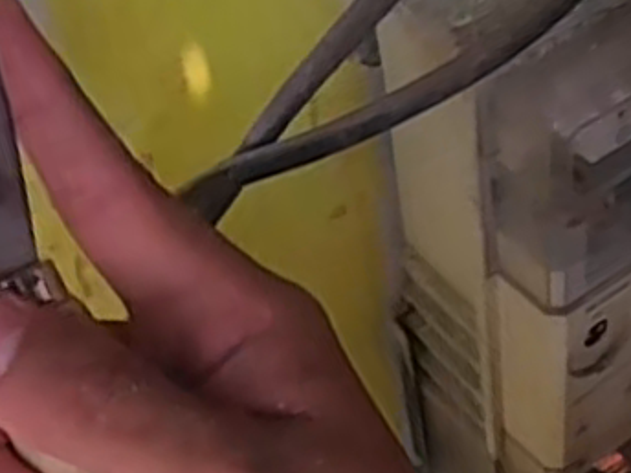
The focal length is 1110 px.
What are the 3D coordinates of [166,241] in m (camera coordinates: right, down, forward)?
(-0.029, 0.001, 0.230)

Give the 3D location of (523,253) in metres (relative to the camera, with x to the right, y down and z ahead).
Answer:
(0.064, 0.005, 0.335)

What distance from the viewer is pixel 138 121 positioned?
327 mm

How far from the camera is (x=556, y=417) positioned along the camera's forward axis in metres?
0.387

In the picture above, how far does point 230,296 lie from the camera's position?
0.231m

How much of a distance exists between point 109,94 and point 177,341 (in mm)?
105

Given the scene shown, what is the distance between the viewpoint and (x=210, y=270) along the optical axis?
230mm

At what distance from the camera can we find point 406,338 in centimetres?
44.5

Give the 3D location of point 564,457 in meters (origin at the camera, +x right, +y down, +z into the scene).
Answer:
(0.093, 0.083, 0.406)

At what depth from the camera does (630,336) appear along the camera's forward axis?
0.383 m

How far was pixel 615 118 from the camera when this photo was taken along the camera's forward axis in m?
0.298

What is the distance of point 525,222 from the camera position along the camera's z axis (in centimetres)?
32.4

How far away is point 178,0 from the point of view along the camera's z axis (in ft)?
1.026
